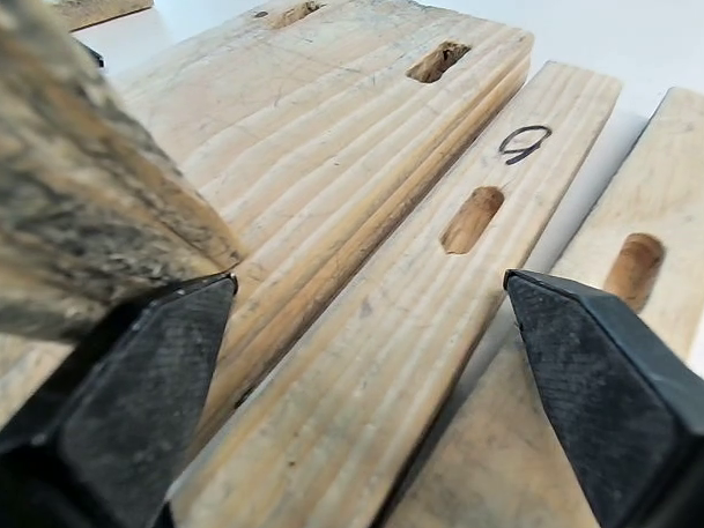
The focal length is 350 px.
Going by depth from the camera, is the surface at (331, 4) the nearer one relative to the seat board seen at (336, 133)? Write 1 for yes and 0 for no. 0
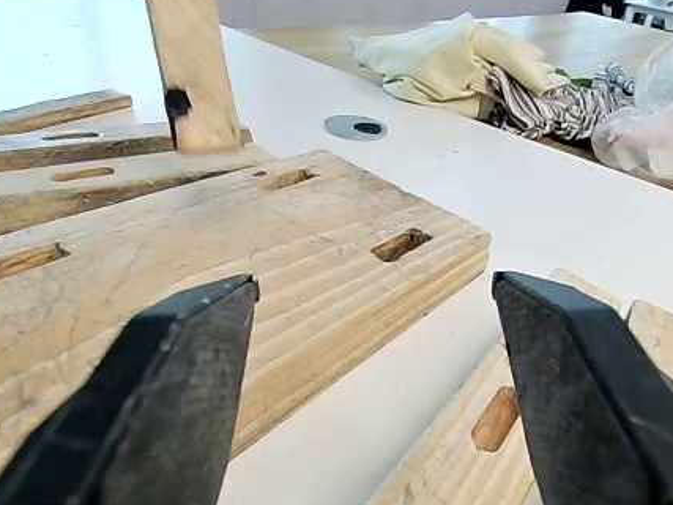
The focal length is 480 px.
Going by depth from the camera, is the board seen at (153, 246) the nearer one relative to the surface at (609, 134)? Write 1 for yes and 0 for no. 1
